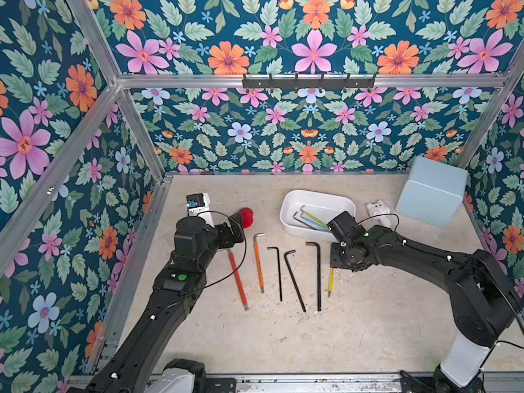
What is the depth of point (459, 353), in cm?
58.3
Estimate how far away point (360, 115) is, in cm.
107.1
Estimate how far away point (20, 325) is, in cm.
64.9
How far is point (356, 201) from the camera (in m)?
1.140
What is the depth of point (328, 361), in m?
0.804
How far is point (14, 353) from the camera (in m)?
0.636
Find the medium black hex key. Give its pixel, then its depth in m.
(293, 277), 0.952 m
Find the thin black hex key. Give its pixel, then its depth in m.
(268, 247), 1.017 m
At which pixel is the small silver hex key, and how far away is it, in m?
(294, 216), 1.096 m
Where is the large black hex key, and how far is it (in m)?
(319, 294), 0.912 m
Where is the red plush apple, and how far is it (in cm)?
(246, 213), 109.6 cm
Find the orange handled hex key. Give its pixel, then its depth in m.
(260, 234), 1.050 m
